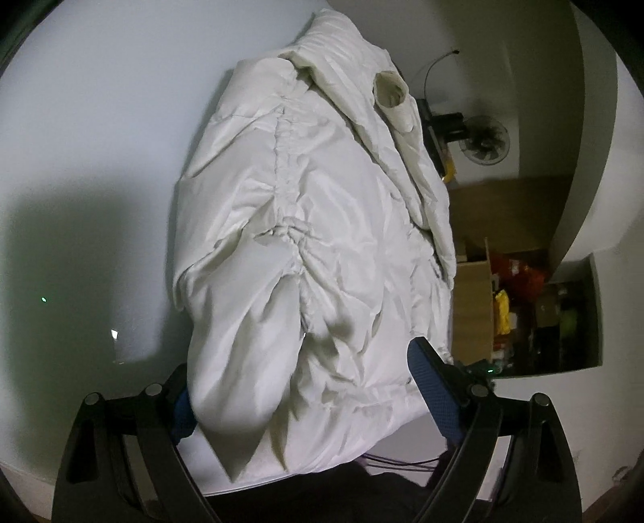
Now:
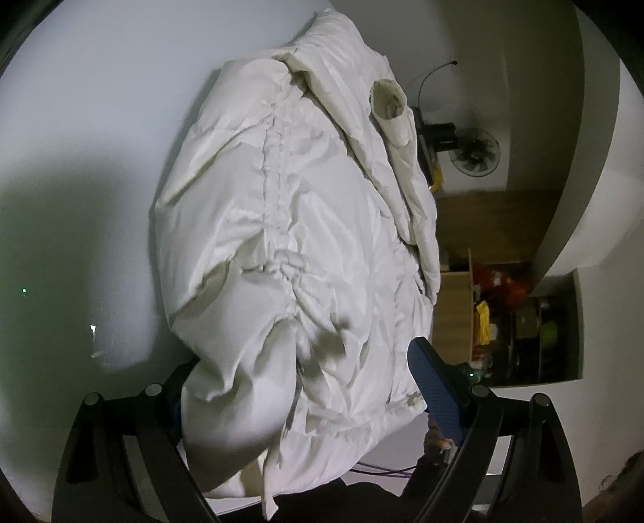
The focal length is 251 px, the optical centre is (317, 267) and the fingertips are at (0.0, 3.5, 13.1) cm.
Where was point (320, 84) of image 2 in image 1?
[324, 77]
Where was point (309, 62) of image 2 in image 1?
[312, 58]
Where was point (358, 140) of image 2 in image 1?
[363, 126]
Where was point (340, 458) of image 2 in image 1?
[360, 434]
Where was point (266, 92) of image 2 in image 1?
[275, 86]
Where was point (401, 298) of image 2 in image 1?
[418, 281]
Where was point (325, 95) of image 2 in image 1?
[328, 86]
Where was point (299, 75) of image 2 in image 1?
[304, 71]
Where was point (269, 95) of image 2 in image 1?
[278, 89]
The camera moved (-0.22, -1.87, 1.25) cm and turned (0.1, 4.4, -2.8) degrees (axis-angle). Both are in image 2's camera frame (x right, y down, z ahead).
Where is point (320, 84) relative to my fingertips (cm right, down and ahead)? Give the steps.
Match in image 1: (324, 77)
Lens distortion: too large to triangulate
Estimated depth ≈ 15.1 cm
Right of the camera ≈ 0.2 cm
Down from the camera ≈ -13.7 cm
From the fingertips = (right, down, depth) - fingertips = (0.2, -13.7, 15.1) - (0.0, 3.5, 13.1) = (0.2, -17.2, 2.0) cm
Is that point where the fingertips would close? no
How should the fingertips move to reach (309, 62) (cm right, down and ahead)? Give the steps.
Match in image 1: (312, 58)
Lens distortion: too large to triangulate
Estimated depth ≈ 13.7 cm
Right of the camera ≈ -0.6 cm
Down from the camera ≈ -15.0 cm
From the fingertips = (right, down, depth) - fingertips = (-0.6, -15.0, 13.7) - (0.0, 3.5, 13.1) = (-0.6, -18.5, 0.6) cm
Is that point where the fingertips would close? no
